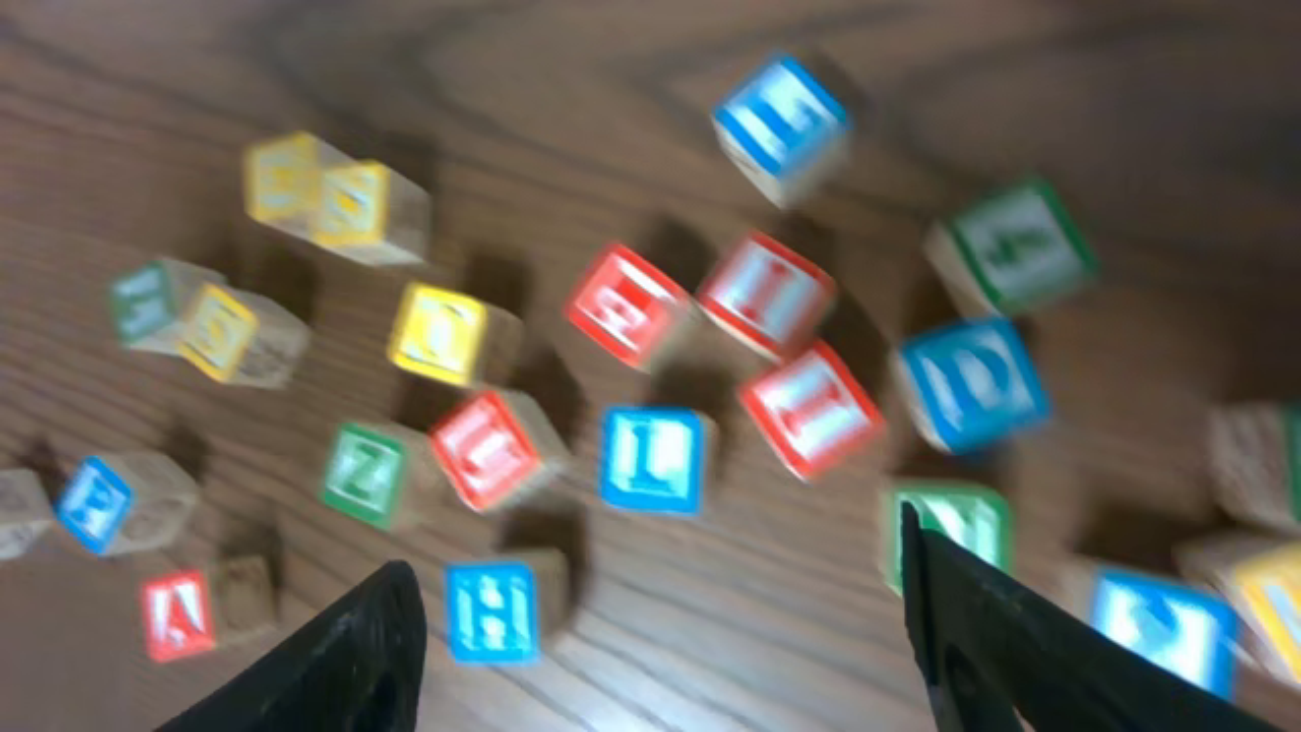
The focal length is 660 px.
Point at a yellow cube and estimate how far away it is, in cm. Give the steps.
Location: (458, 336)
Edge pixels: (398, 320), (513, 358)
Apparent size = √((513 − 398)² + (358 − 320)²) = 121 px
Real size ≈ 4.3 cm
Distance from the camera = focal length × real size ÷ apparent size = 660 × 4.3 ÷ 121 = 23.5 cm
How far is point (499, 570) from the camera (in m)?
0.214
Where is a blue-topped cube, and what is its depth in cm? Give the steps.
Location: (657, 436)
Edge pixels: (650, 510), (658, 407)
Apparent size = √((658 − 650)² + (510 − 407)²) = 103 px
Real size ≈ 3.2 cm
Distance from the camera = focal length × real size ÷ apparent size = 660 × 3.2 ÷ 103 = 20.5 cm
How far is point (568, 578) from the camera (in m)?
0.237
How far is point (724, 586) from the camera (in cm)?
22.5
